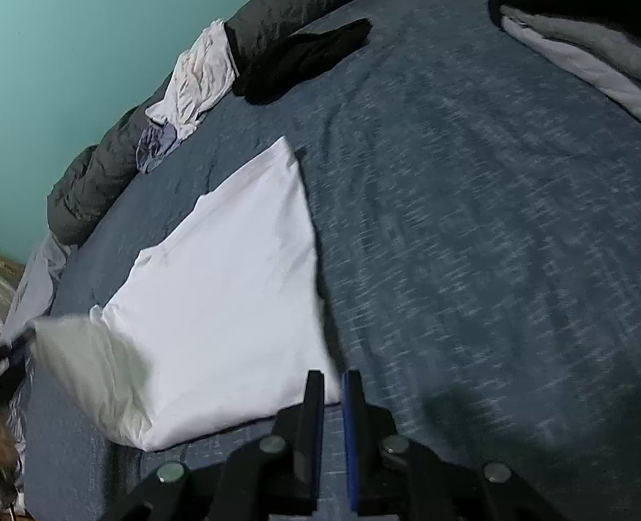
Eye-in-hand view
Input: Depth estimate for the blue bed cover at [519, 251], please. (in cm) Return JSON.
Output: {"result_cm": 17.1}
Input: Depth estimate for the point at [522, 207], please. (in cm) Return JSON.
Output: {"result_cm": 18.4}
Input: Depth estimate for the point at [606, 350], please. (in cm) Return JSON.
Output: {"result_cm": 11.0}
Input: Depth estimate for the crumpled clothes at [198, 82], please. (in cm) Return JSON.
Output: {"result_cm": 80.5}
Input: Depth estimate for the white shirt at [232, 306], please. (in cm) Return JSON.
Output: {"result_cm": 30.2}
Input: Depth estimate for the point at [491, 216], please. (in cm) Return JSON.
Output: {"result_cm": 19.7}
